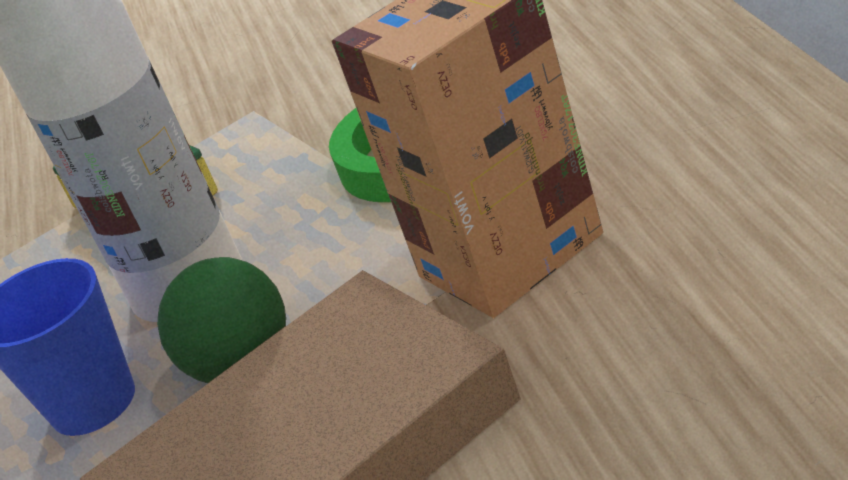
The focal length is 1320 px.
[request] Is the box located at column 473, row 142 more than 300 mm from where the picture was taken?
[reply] Yes.
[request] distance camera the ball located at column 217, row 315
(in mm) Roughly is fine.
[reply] Around 701 mm.
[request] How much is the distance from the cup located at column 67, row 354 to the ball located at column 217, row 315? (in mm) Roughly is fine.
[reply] Around 85 mm.
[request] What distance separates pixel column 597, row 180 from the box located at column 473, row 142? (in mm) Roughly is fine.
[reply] Around 151 mm.
